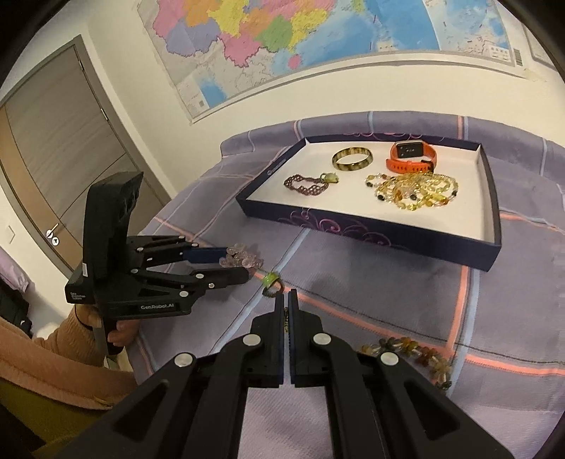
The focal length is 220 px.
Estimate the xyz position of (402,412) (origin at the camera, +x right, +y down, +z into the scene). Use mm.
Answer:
(34, 47, 40)

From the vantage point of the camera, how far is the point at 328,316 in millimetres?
156

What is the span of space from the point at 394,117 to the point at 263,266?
0.326 meters

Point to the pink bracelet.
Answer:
[243,258]

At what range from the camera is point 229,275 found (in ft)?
0.643

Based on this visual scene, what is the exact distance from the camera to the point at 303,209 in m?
0.210

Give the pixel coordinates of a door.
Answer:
[45, 170]

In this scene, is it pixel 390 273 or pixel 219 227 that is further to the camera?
pixel 219 227

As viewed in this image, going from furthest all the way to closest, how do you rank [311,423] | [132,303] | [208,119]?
[208,119] > [132,303] > [311,423]

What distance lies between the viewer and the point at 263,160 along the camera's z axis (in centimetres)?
42.0

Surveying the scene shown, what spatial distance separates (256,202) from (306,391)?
20.7 cm

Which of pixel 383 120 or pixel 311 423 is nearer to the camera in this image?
pixel 311 423

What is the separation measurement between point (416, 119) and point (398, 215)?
0.714ft

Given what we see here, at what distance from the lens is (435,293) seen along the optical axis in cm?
12.9

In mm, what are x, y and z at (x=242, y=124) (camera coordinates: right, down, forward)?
(-120, -346, 544)

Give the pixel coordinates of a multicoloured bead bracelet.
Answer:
(416, 353)

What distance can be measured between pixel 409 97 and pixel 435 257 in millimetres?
293

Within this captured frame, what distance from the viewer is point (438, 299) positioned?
0.125 metres

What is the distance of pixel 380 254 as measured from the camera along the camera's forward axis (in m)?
0.174

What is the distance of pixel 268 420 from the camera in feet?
0.366
